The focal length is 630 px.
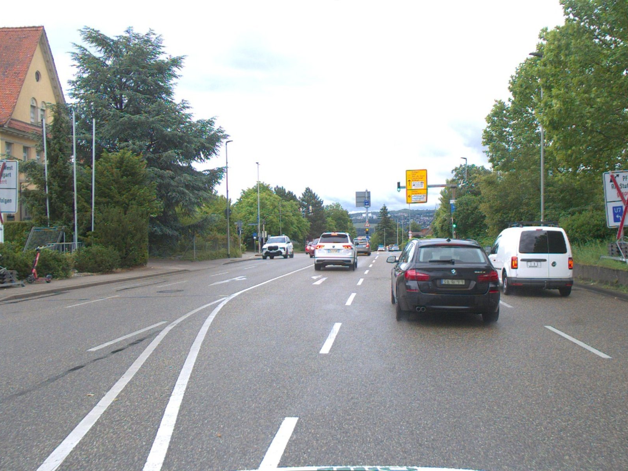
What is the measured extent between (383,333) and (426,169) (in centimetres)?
4997

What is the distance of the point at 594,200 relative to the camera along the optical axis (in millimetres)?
26334

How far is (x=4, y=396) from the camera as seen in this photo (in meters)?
6.30

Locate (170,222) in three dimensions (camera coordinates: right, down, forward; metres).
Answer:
(-10.90, -0.94, 48.45)

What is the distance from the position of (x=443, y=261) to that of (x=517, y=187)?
80.9 feet

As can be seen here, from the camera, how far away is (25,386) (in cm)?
668

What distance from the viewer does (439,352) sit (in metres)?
8.38

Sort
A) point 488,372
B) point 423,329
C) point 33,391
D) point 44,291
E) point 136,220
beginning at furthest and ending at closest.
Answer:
point 136,220, point 44,291, point 423,329, point 488,372, point 33,391

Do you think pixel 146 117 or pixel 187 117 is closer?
pixel 146 117

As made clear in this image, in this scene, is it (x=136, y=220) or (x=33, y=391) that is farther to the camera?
(x=136, y=220)

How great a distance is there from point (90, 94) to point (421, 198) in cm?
2989

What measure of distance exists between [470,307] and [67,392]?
20.5 ft

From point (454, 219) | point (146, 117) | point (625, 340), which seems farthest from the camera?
point (454, 219)

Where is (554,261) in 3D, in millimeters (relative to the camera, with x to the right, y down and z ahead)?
(6086, 632, 15889)

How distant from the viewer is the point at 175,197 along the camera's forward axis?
40158mm

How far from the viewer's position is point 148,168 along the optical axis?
40.2 metres

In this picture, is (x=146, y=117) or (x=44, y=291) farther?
(x=146, y=117)

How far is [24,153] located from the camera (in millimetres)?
46371

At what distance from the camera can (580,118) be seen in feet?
64.4

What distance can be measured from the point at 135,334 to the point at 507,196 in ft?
90.5

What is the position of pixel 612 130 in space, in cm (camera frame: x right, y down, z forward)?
(980, -328, 2050)

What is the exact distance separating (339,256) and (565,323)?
16.8m

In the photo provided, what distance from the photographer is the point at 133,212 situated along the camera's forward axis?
31.4 m
